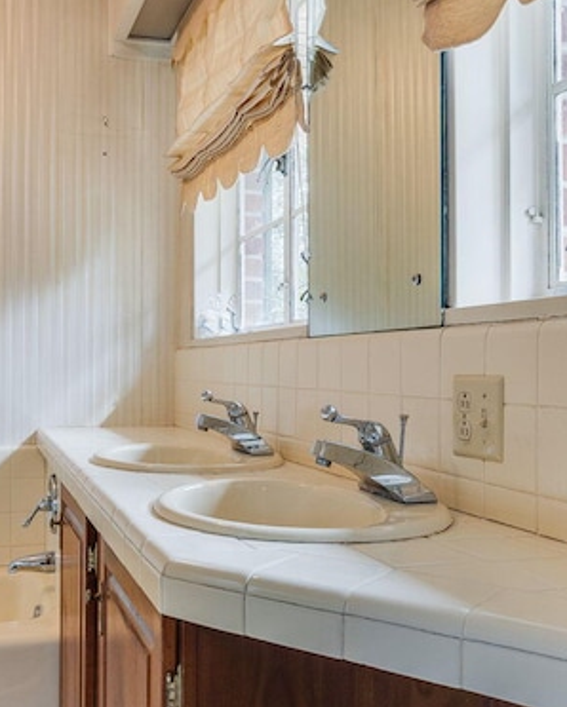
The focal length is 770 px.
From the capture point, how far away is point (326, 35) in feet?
5.65

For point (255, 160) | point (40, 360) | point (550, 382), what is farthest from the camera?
point (40, 360)

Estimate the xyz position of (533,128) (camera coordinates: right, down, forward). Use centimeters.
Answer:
(40, -36, 129)

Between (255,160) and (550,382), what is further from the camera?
(255,160)

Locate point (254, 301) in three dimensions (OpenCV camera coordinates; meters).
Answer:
(-0.11, -0.18, 2.62)

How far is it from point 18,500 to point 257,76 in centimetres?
164

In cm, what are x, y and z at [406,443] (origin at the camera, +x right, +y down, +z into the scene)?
(21, 16, 138)

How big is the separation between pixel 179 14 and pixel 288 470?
179 centimetres

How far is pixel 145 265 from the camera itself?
2.87 metres

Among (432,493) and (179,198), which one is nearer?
(432,493)

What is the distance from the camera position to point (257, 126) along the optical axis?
1998 mm

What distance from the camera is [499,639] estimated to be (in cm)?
71

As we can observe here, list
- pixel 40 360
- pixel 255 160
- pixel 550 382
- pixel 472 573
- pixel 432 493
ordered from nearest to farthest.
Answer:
pixel 472 573
pixel 550 382
pixel 432 493
pixel 255 160
pixel 40 360

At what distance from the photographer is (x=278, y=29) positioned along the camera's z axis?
1818 mm

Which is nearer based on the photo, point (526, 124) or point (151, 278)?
point (526, 124)

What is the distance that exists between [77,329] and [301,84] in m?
1.37

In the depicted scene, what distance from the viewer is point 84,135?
2779 millimetres

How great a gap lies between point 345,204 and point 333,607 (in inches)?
42.8

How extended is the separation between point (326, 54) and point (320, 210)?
339 mm

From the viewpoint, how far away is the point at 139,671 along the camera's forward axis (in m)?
1.09

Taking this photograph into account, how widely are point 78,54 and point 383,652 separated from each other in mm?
2590

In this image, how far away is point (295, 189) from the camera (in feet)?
7.15

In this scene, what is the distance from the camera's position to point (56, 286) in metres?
2.73
